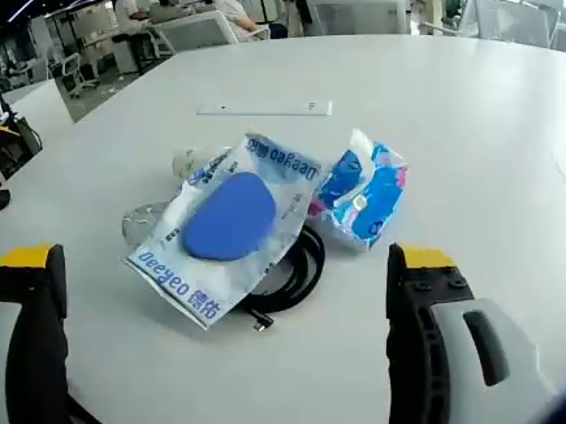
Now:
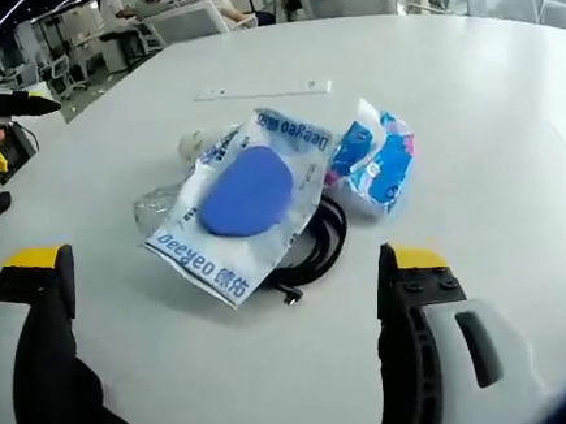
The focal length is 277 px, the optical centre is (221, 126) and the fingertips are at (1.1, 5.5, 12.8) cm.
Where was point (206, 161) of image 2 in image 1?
[193, 183]
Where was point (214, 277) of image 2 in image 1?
[188, 298]
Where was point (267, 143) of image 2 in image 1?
[254, 170]
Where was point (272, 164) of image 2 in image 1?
[257, 191]
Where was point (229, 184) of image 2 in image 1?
[213, 207]
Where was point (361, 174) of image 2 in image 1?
[345, 208]
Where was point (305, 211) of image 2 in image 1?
[284, 241]
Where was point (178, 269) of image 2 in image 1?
[155, 287]
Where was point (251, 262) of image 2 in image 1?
[226, 286]
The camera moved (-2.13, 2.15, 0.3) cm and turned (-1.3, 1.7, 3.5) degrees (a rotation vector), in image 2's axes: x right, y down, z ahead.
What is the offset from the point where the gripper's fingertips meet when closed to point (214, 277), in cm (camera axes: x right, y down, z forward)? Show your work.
In image 1: (188, 298)
Lens distortion: too large to triangulate
Depth ≈ 21.9 cm
Right of the camera ≈ -0.6 cm
Down from the camera ≈ 13.3 cm
From the fingertips = (right, down, depth) − fingertips = (-0.6, 13.3, 21.9) − (1.1, 5.5, 12.8) = (-1.7, 7.8, 9.1) cm
If I closed now, would that point be between the fingertips? no
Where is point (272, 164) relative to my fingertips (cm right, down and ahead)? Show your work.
In image 1: (257, 191)
Lens distortion: small
With the camera's turn undone = (257, 191) rotated by (1.3, -1.7, -3.5) degrees = (252, 182)
Parallax in x = 252 − 272 = -20 px
Pixels from centre = 252 − 221 = 31 px
Depth = (focal length × move right − pixels from centre × move ahead) ÷ parallax = (277 × (-2.13) − 31 × 0.3) ÷ (-20) = (-590.01 − 9.3) ÷ (-20) = -599.31 ÷ (-20) = 30.0 cm
Right of the camera = (x − centre x) × depth ÷ focal length = (272 − 221) × 30.0 ÷ 277 = 5.5 cm
Down from the camera = (y − centre y) × depth ÷ focal length = (164 − 126) × 30.0 ÷ 277 = 4.1 cm
From the fingertips = (right, down, depth) − fingertips = (5.5, 4.1, 30.0) − (1.1, 5.5, 12.8) = (4.4, -1.4, 17.2) cm
If I closed now, would that point be between the fingertips? no
